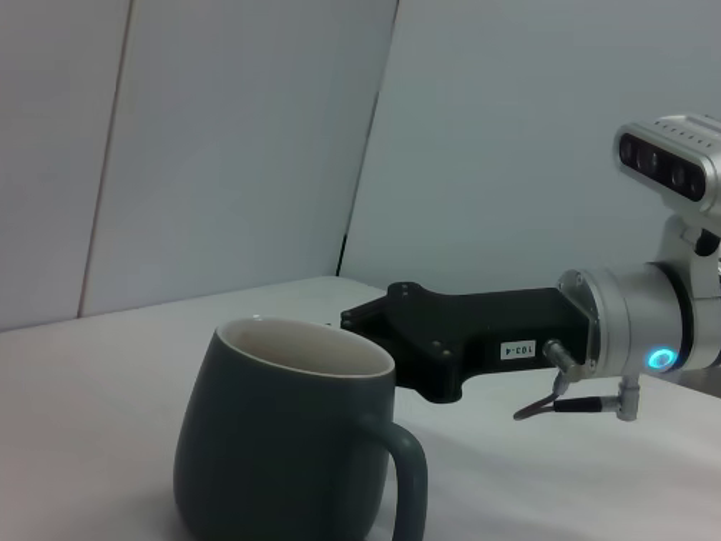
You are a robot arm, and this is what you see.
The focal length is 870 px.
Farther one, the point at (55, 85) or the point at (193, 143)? point at (193, 143)
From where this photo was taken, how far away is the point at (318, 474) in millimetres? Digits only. 341
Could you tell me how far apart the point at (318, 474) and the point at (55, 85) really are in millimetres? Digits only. 335
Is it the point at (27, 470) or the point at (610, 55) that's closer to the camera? point at (27, 470)
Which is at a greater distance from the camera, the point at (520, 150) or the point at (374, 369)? point at (520, 150)
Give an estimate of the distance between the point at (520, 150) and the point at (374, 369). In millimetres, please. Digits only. 607
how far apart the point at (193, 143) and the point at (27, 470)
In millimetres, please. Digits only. 347
